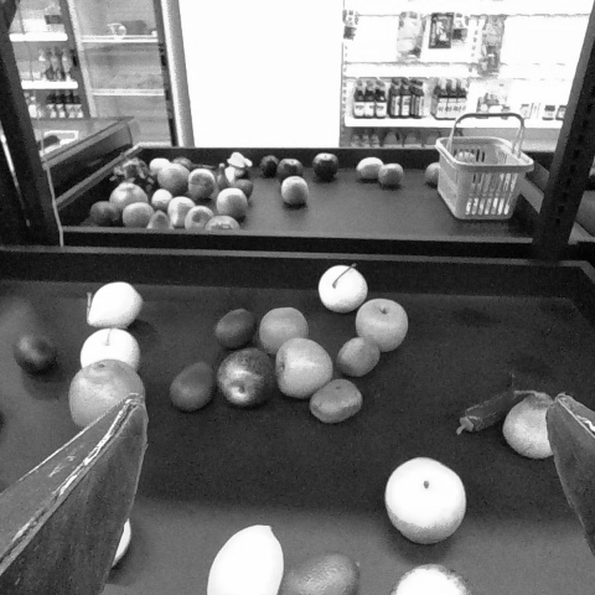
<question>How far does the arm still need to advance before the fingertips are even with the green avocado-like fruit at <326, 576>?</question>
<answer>7.3 in</answer>
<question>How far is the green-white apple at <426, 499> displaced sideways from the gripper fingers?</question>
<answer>4.6 in to the right</answer>
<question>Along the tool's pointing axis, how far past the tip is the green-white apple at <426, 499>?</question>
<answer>10.1 in</answer>
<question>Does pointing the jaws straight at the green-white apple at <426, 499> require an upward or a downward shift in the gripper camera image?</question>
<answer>down</answer>
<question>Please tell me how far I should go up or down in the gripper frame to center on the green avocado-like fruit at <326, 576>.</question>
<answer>14.4 in down</answer>
